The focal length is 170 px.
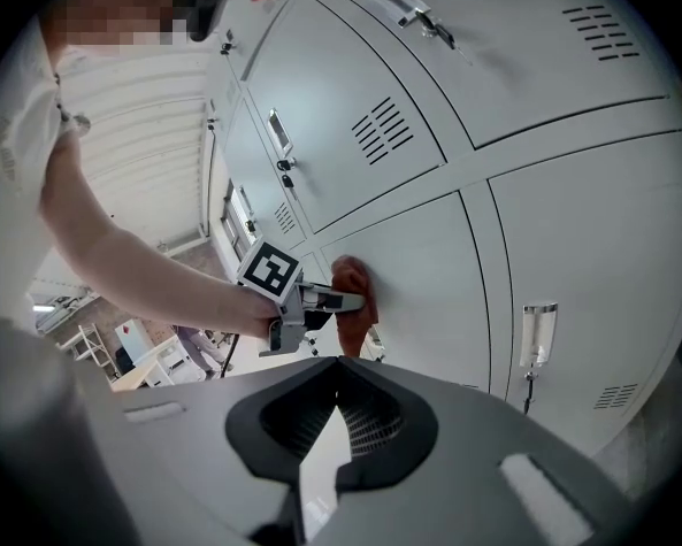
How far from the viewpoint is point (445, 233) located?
17.8 centimetres

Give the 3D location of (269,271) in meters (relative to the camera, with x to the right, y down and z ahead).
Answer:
(-0.088, -0.001, 0.206)

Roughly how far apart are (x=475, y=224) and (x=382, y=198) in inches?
4.49

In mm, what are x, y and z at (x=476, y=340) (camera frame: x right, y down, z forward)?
(189, 94, 199)

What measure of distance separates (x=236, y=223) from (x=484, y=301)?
376.1 cm

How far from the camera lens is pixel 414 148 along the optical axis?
0.156 m

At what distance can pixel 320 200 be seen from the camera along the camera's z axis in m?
0.284

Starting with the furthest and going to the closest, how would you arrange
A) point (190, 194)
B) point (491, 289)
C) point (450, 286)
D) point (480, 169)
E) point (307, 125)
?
point (190, 194), point (307, 125), point (450, 286), point (491, 289), point (480, 169)

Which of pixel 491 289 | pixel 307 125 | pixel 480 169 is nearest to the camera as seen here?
pixel 480 169

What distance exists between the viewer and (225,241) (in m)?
3.623

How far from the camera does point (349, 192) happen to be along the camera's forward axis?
24.0 cm

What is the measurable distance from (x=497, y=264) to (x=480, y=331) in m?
0.098

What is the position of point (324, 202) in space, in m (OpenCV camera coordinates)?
(-0.027, -0.119, 0.281)

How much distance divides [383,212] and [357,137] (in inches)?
4.12

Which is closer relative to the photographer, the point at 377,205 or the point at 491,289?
the point at 491,289

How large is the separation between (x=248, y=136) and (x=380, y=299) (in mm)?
493

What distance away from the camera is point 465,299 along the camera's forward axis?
19.1 cm

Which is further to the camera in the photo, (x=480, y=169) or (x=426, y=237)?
(x=426, y=237)

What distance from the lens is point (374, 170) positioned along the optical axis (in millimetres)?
199

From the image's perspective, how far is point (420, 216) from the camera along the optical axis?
18.9cm

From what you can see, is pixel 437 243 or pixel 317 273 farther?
pixel 317 273

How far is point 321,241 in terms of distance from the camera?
1.090 ft

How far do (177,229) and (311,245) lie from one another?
473.1 centimetres
